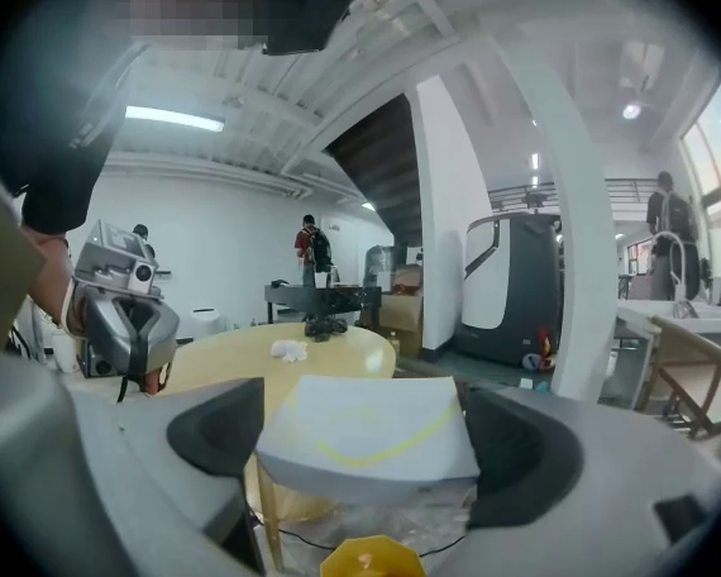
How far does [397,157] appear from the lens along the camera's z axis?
2114 mm

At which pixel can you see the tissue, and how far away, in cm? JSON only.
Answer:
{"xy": [287, 349], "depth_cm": 39.8}

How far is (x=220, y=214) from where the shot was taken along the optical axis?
8.311 ft

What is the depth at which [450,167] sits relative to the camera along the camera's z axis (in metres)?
1.53

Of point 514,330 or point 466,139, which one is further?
point 466,139

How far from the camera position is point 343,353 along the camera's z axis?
0.43 m

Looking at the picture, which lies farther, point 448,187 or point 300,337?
point 448,187

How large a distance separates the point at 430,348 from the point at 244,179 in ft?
10.84

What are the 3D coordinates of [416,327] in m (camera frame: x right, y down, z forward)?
(0.386, 0.263, 1.284)

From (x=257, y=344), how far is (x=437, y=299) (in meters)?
1.10

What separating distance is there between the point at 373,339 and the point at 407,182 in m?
2.48

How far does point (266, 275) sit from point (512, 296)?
329.1 centimetres

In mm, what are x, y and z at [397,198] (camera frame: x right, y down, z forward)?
(542, -1317, 2658)

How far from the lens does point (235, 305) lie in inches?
108.21

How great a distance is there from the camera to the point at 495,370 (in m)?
0.99

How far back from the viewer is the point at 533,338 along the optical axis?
936 mm

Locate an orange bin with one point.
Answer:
(364, 576)

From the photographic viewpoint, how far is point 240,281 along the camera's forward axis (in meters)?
2.81

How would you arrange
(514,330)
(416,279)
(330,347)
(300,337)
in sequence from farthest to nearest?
(416,279) → (514,330) → (300,337) → (330,347)
